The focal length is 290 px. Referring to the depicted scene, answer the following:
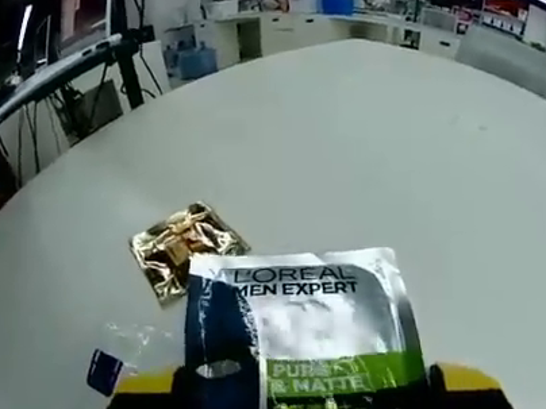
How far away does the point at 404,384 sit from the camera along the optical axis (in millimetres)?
95

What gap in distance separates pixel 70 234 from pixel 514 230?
14.35 inches

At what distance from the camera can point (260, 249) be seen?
0.556 ft

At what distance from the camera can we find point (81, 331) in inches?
5.29

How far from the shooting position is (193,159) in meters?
0.260

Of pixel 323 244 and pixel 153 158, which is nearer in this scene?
pixel 323 244

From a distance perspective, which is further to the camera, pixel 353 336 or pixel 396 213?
pixel 396 213

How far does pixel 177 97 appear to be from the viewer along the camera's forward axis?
0.426 meters

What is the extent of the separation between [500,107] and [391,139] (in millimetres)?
327

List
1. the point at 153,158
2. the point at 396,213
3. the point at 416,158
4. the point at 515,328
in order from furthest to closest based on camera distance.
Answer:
the point at 153,158 > the point at 416,158 > the point at 396,213 > the point at 515,328

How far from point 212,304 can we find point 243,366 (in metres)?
0.039

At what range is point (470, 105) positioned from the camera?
13.89 inches

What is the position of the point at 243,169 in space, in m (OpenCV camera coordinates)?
(-0.025, -0.030, 0.237)

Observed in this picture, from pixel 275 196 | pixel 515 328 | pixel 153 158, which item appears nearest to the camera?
pixel 515 328

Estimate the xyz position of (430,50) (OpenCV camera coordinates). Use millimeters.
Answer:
(1065, -1169, 1606)

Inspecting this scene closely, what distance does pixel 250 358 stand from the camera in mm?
114

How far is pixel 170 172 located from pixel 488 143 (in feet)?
1.124

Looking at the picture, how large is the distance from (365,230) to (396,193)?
0.048m

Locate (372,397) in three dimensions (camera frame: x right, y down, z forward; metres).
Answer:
(0.040, 0.080, 0.093)

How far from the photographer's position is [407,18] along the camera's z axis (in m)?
3.515

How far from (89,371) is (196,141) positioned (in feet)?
0.777

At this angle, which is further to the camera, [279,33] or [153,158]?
[279,33]

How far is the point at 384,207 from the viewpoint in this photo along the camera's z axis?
187 millimetres
